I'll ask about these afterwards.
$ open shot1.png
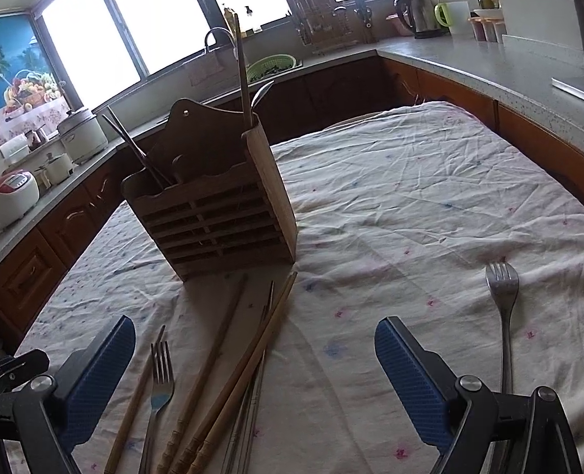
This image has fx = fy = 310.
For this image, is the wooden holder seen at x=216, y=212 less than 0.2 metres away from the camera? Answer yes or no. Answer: No
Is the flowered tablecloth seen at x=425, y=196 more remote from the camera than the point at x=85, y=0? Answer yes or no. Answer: No
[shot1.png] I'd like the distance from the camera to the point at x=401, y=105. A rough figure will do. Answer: 1.15 metres
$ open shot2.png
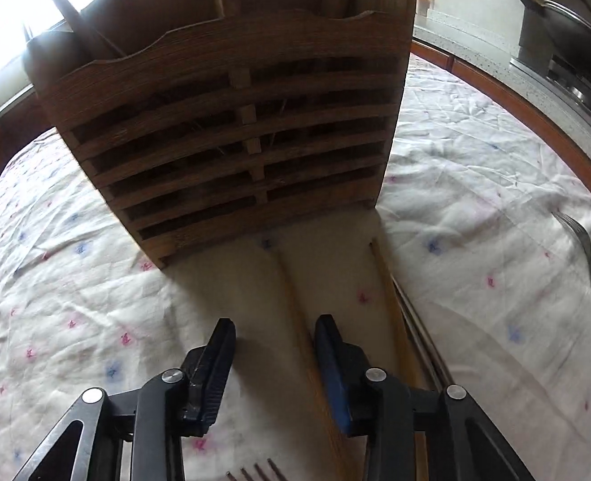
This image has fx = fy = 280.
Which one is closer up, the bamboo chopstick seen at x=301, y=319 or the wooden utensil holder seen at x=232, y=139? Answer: The wooden utensil holder
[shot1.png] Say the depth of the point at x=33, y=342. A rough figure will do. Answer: 0.34 metres
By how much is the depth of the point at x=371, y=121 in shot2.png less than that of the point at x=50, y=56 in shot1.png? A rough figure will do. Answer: 1.53 metres
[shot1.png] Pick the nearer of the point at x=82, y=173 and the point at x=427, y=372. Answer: The point at x=427, y=372
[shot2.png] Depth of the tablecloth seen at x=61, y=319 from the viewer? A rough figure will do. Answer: 0.12 metres
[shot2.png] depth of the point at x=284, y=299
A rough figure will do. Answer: 0.13 metres
